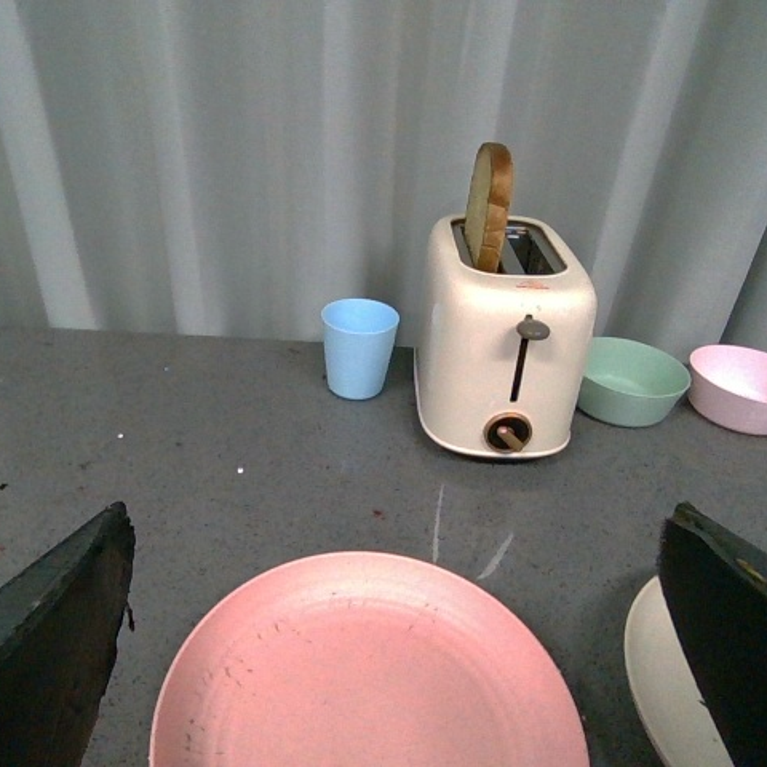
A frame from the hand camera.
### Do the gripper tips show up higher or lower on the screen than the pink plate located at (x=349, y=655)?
higher

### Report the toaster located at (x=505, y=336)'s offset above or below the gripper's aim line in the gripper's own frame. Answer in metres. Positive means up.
-0.144

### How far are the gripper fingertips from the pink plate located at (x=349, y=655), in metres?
0.336

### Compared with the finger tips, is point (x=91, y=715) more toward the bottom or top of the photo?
bottom

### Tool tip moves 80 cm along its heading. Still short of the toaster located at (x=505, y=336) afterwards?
no

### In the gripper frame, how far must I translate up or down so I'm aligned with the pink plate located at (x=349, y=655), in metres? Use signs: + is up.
-0.278

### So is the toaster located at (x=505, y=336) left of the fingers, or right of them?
right

